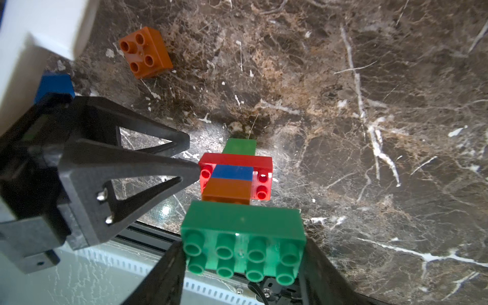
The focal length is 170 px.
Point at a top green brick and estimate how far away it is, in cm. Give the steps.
Position in the image: (243, 227)
Opposite edges: (181, 237), (304, 248)
Apparent size = √((304 - 181)² + (248 - 237)²) = 123 px
Actual size ≈ 6.3 cm
Depth = focal length · actual size / apparent size = 170 · 6.3 / 123 = 8.7 cm
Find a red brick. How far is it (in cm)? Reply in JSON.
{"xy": [235, 159], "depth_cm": 14.9}
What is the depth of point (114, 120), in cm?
13.8
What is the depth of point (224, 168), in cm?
13.7
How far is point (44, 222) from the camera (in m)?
0.09
